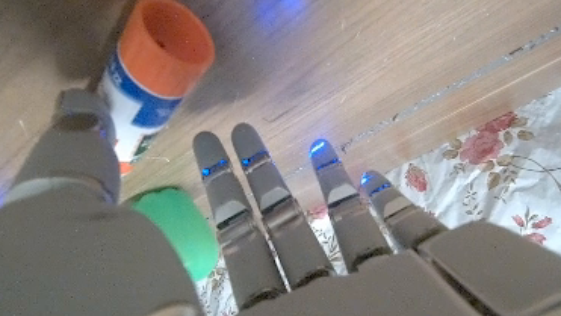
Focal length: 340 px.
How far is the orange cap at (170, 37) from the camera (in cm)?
11.1
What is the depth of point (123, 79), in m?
0.116
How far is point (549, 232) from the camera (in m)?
0.469
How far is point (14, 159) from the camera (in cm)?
16.5
